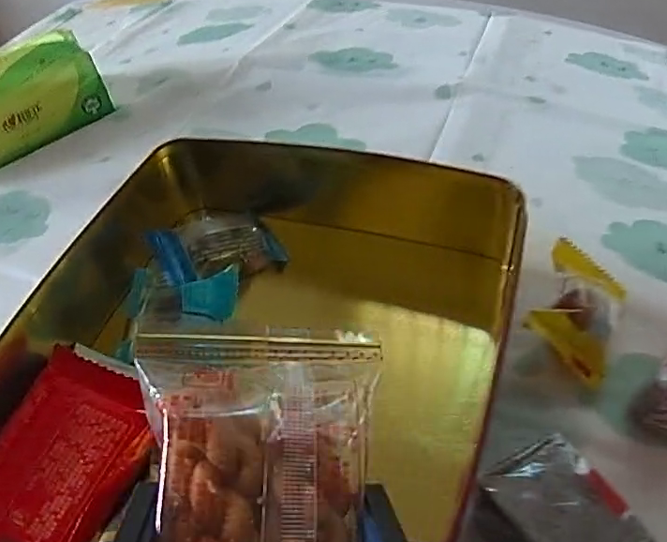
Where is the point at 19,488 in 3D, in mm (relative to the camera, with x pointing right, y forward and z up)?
(-109, 169, -74)

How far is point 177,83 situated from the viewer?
1.413 ft

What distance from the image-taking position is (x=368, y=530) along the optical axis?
99 mm

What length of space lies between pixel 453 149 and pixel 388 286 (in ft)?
0.380

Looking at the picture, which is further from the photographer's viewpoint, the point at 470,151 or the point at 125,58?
the point at 125,58

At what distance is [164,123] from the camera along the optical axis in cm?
38.9

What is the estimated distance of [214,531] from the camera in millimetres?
97

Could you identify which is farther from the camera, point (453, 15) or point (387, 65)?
point (453, 15)

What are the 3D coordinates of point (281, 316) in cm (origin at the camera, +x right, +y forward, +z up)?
(-2.3, 25.6, -2.0)

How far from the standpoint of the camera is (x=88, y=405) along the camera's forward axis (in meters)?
0.193

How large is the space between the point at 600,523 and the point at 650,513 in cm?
4.4

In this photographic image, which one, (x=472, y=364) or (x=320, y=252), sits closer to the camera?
(x=472, y=364)

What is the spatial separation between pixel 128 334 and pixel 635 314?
23.3 cm

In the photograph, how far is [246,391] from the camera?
12.0 centimetres

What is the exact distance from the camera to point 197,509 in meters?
0.099

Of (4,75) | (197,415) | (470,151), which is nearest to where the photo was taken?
(197,415)

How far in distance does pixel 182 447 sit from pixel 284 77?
1.173 feet

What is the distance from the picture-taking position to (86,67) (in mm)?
377

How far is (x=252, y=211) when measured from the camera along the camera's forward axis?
296mm

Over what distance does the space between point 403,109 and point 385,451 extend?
9.37 inches

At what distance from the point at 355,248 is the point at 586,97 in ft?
0.744

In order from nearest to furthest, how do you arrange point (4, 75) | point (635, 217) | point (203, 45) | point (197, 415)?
point (197, 415) → point (635, 217) → point (4, 75) → point (203, 45)

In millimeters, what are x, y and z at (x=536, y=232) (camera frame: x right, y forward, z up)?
(104, 281, 22)
